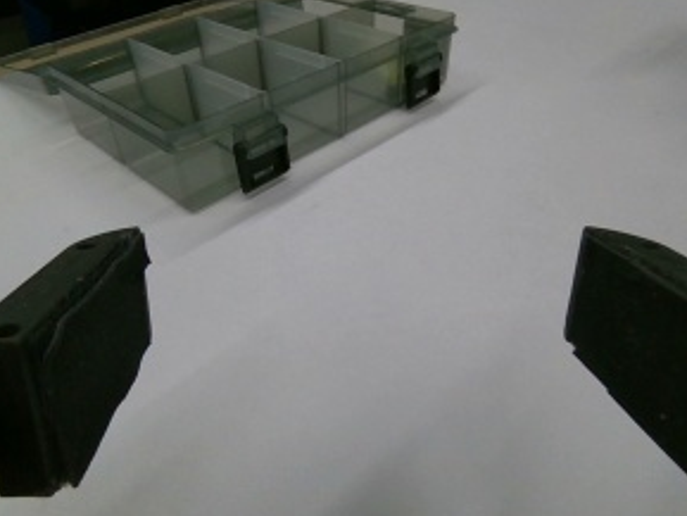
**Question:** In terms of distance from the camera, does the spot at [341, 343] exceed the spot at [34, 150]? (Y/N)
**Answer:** N

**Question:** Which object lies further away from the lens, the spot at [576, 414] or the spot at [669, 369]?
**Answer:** spot at [576, 414]

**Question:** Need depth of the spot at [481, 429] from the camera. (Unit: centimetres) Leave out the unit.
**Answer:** 14.6

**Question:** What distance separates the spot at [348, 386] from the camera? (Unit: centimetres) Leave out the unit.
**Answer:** 15.8

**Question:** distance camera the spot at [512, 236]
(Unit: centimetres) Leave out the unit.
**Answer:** 21.2

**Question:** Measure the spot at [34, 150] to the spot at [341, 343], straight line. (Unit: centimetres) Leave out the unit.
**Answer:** 21.7

